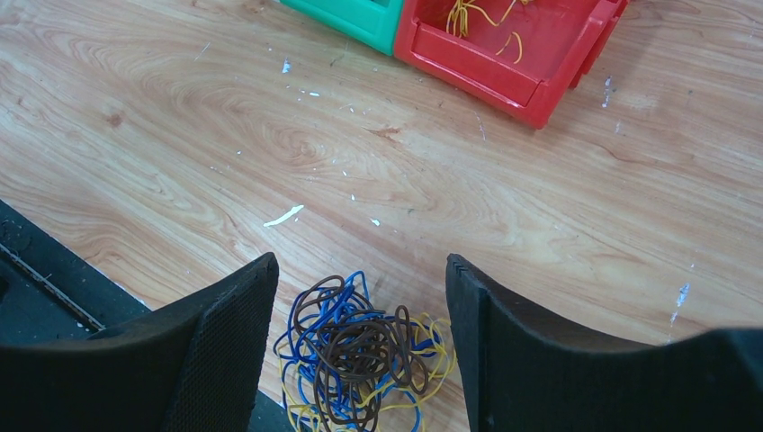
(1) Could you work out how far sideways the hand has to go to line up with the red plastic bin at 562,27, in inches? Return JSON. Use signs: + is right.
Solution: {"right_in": 5.7}
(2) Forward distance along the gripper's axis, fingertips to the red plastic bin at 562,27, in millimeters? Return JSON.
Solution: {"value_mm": 212}
